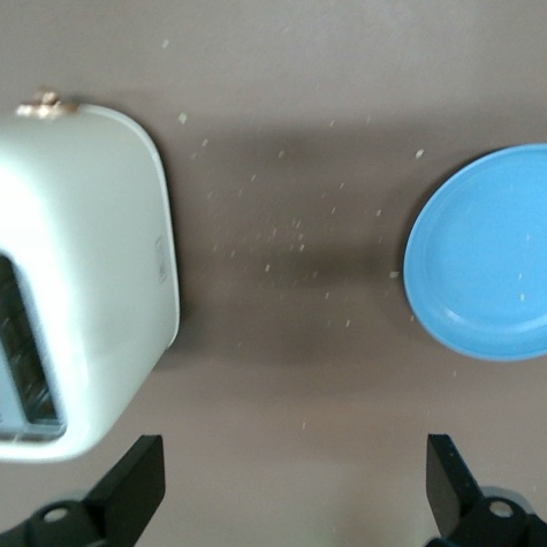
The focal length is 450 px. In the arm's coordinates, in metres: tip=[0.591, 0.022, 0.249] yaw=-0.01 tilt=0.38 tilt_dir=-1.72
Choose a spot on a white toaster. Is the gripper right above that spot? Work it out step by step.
White toaster: pixel (66, 281)
Spot straight below the gripper: (327, 216)
Gap right in the picture ≈ -0.142 m
Gap up in the picture ≈ 0.017 m, after correcting for the viewing angle (in raw pixels, the point is below the landing spot)
Picture right, in the arm's axes = (cos(yaw), sin(yaw)) = (cos(-0.01), sin(-0.01)) = (1.000, -0.010)
Picture up, in the arm's axes = (-sin(yaw), cos(yaw)) = (0.010, 1.000)
Move = gap right × picture right + gap up × picture up = -0.142 × (1.000, -0.010) + 0.017 × (0.010, 1.000) = (-0.142, 0.018) m
New position = tip + move = (0.591, 0.022) + (-0.142, 0.018) = (0.449, 0.040) m
Length of the move = √((-0.142)² + 0.018²) = 0.143 m
Lined up (within 0.02 m)? 0.143 ≥ 0.02, so no
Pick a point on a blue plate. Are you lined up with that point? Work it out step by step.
Blue plate: pixel (524, 248)
Spot straight below the gripper: (327, 216)
Gap right in the picture ≈ 0.174 m
Gap up in the picture ≈ -0.027 m
Picture right, in the arm's axes = (cos(yaw), sin(yaw)) = (cos(-0.01), sin(-0.01)) = (1.000, -0.010)
Picture up, in the arm's axes = (-sin(yaw), cos(yaw)) = (0.010, 1.000)
Move = gap right × picture right + gap up × picture up = 0.174 × (1.000, -0.010) + (-0.027) × (0.010, 1.000) = (0.174, -0.029) m
New position = tip + move = (0.591, 0.022) + (0.174, -0.029) = (0.765, -0.007) m
Length of the move = √(0.174² + (-0.029)²) = 0.176 m
Lined up (within 0.02 m)? 0.176 ≥ 0.02, so no
